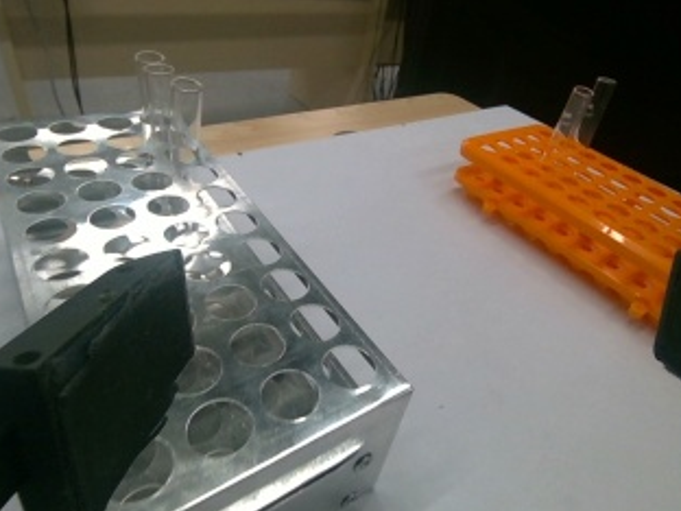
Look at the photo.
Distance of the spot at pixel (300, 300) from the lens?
188mm.
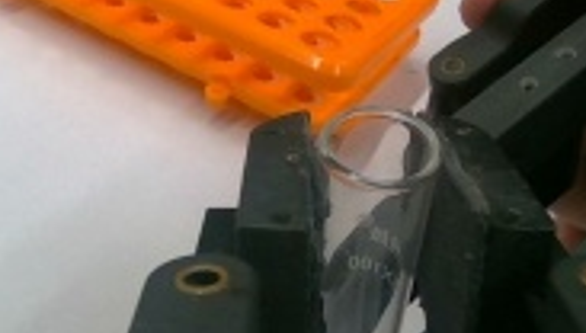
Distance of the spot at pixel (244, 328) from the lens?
66mm.
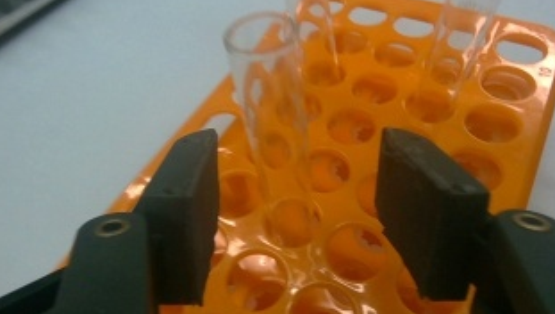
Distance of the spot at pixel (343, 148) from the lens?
141mm.
